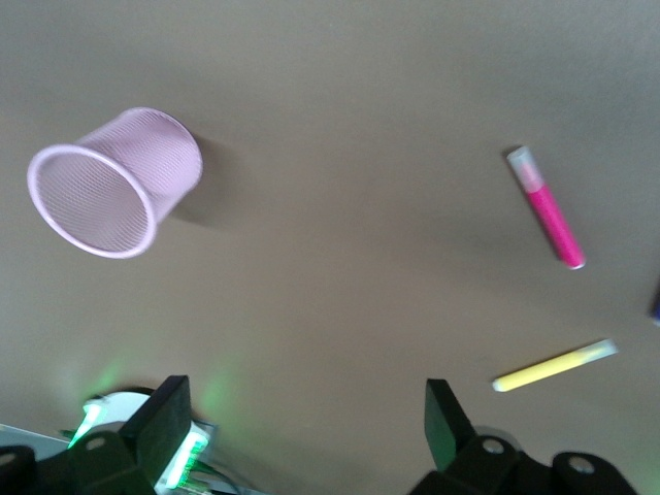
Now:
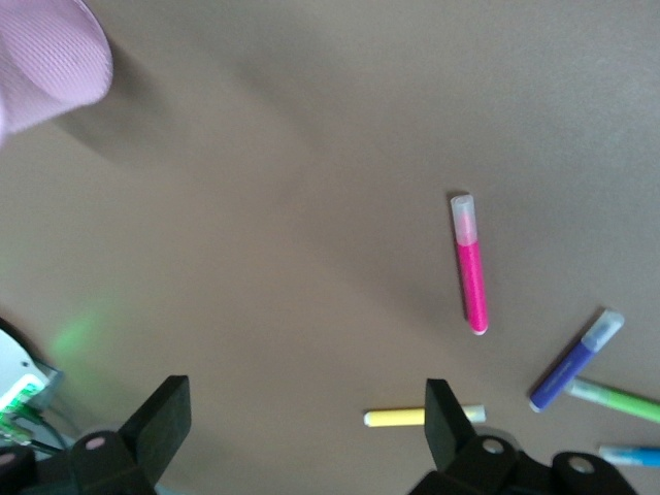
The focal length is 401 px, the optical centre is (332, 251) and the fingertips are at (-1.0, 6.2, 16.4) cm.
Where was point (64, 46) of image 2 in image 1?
[168, 154]
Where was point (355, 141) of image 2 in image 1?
[407, 139]
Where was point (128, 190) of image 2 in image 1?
[234, 247]
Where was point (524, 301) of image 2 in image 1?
[609, 223]
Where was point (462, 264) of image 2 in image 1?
[538, 210]
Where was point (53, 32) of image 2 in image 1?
[159, 146]
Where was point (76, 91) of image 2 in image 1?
[181, 183]
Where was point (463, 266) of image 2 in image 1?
[539, 211]
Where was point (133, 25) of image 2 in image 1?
[209, 117]
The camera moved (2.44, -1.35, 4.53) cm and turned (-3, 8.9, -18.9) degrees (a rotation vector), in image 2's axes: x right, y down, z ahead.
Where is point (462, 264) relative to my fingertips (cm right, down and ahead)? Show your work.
In image 1: (538, 210)
Lens distortion: small
Without the rotation = (538, 210) rotated by (3, -8.9, 18.9) degrees = (471, 247)
Shift in y = 247 − 264 = -17 px
Pixels from centre = 247 − 251 = -4 px
Depth = (focal length × move down − pixels from centre × move ahead) / shift = (401 × (-1.35) − (-4) × 4.53) / (-17) = (-541.35 − (-18.12)) / (-17) = -523.23 / (-17) = 30.8 cm
Right of the camera = (x − centre x) × depth / focal length = (462 − 332) × 30.8 / 401 = 10.0 cm
Down from the camera = (y − centre y) × depth / focal length = (264 − 251) × 30.8 / 401 = 1.0 cm
Offset = (right, down, depth) − fingertips = (10.0, 1.0, 30.8) − (-1.0, 6.2, 16.4) = (11.0, -5.2, 14.4) cm
Between the fingers? no
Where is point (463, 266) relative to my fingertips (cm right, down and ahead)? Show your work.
In image 1: (539, 211)
Lens distortion: small
Without the rotation = (539, 211) rotated by (3, -8.9, 18.9) degrees = (472, 249)
Shift in y = 249 − 266 = -17 px
Pixels from centre = 249 − 251 = -2 px
Depth = (focal length × move down − pixels from centre × move ahead) / shift = (401 × (-1.35) − (-2) × 4.53) / (-17) = (-541.35 − (-9.06)) / (-17) = -532.29 / (-17) = 31.3 cm
Right of the camera = (x − centre x) × depth / focal length = (463 − 332) × 31.3 / 401 = 10.2 cm
Down from the camera = (y − centre y) × depth / focal length = (266 − 251) × 31.3 / 401 = 1.2 cm
Offset = (right, down, depth) − fingertips = (10.2, 1.2, 31.3) − (-1.0, 6.2, 16.4) = (11.2, -5.0, 14.9) cm
Between the fingers? no
